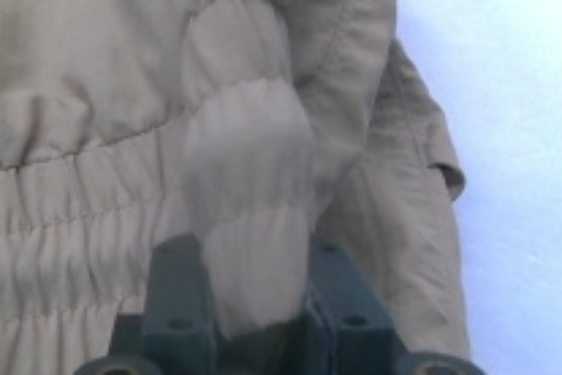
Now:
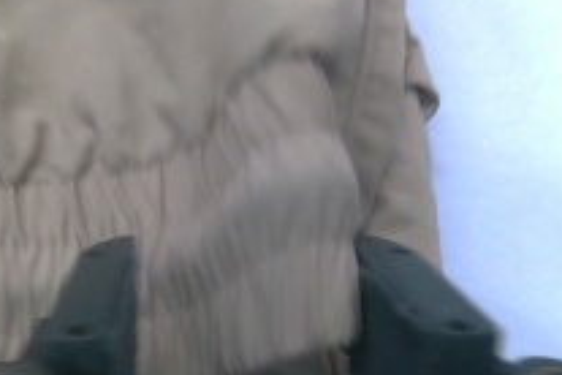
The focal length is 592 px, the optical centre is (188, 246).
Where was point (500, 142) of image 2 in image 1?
[532, 223]
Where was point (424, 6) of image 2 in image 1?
[444, 72]
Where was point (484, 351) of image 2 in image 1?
on the gripper
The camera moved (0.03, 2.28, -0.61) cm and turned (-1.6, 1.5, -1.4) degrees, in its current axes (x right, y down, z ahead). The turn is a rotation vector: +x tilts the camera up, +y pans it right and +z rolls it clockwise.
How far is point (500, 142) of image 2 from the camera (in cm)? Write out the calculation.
Same point in image 1: (532, 223)
Lens distortion: small
With the camera's turn undone = (532, 223) rotated by (1.6, -1.5, 1.4) degrees = (513, 215)
Parallax in y = 215 − 142 = 73 px
Pixels from centre = 215 − 246 = -31 px
Depth = (focal length × move down − pixels from centre × move ahead) ÷ parallax = (592 × 2.28 − (-31) × (-0.61)) ÷ 73 = (1349.76 − 18.91) ÷ 73 = 1330.85 ÷ 73 = 18.2 cm
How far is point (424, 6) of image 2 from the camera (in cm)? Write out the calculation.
Same point in image 1: (444, 72)
Lens distortion: small
With the camera's turn undone = (444, 72) rotated by (1.6, -1.5, 1.4) degrees = (432, 62)
Parallax in y = 62 − 6 = 56 px
Pixels from centre = 62 − 246 = -184 px
Depth = (focal length × move down − pixels from centre × move ahead) ÷ parallax = (592 × 2.28 − (-184) × (-0.61)) ÷ 56 = (1349.76 − 112.24) ÷ 56 = 1237.52 ÷ 56 = 22.1 cm
